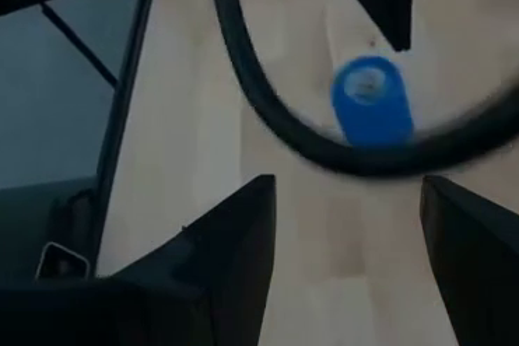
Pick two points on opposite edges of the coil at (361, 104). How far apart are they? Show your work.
Actual span ~ 4.8 cm
Opposite edges: (334, 110), (406, 95)
Apparent span = sqrt((406 - 334)**2 + (110 - 95)**2) = 74 px
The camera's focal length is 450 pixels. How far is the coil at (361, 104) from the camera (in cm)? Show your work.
Distance = focal length * actual span / apparent span = 450 * 4.8 / 74 = 29.2 cm
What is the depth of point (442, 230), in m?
0.091
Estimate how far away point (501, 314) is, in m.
0.070
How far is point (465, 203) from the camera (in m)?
0.086
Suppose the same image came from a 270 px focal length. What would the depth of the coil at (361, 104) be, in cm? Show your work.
Distance = focal length * actual span / apparent span = 270 * 4.8 / 74 = 17.5 cm
